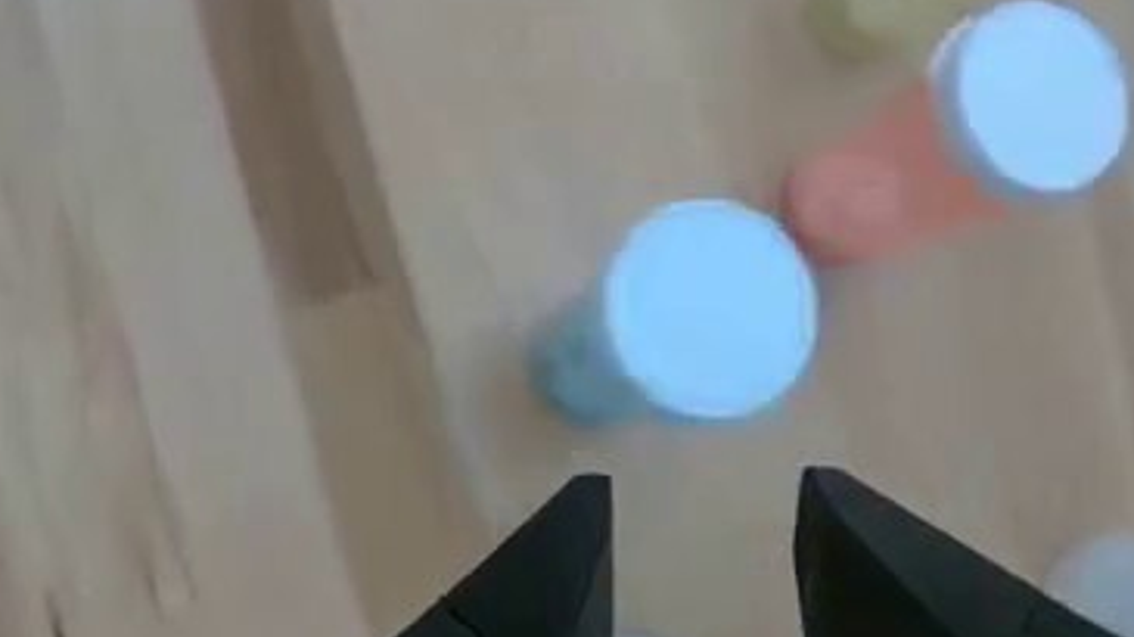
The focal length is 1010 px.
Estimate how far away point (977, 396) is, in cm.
19.2
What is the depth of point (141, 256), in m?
0.298
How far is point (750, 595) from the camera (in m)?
0.177
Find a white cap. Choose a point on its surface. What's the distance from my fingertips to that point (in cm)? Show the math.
Where the fingertips would meet: at (708, 517), depth ≈ 10.9 cm
White cap: at (1026, 76), depth ≈ 13.0 cm
Ahead = object depth - fingertip depth = 13.0 - 10.9 = 2.1 cm
Right of the fingertips ≈ 4.3 cm
Down from the fingertips ≈ -5.3 cm
Straight-line distance = sqrt(ahead^2 + right^2 + down^2) = sqrt(2.1^2 + 4.3^2 + (-5.3)^2) = 7.1 cm
